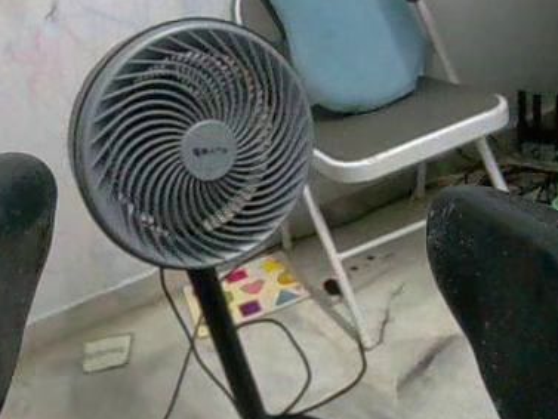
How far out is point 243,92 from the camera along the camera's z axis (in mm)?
634

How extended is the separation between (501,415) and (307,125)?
59.2cm

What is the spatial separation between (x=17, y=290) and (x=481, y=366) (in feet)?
0.223

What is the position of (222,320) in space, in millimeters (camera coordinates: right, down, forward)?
(-77, 149, 821)

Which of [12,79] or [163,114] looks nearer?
[163,114]

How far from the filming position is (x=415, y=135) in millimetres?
1108

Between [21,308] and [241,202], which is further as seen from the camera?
[241,202]

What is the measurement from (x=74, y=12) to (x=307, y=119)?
72.9 centimetres

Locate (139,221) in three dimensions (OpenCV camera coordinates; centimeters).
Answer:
(-14.1, 1.2, 60.3)

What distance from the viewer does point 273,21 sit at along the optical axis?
1239 millimetres

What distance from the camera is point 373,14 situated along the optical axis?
1.223 metres

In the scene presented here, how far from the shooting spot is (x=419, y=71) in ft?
4.166

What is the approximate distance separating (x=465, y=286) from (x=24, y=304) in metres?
0.067

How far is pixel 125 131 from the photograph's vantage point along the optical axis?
574mm

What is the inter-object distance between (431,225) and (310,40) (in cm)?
115.3

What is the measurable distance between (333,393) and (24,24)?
925 mm

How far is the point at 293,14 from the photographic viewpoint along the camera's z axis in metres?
1.204

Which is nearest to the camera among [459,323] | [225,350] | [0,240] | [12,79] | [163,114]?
[0,240]

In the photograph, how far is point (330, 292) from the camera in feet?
4.478

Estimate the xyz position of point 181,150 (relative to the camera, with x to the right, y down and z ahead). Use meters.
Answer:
(-0.098, -0.059, 0.597)

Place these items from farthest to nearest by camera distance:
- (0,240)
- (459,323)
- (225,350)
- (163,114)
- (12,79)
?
1. (12,79)
2. (225,350)
3. (163,114)
4. (459,323)
5. (0,240)

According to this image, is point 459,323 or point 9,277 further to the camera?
point 459,323

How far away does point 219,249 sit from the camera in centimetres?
65.1
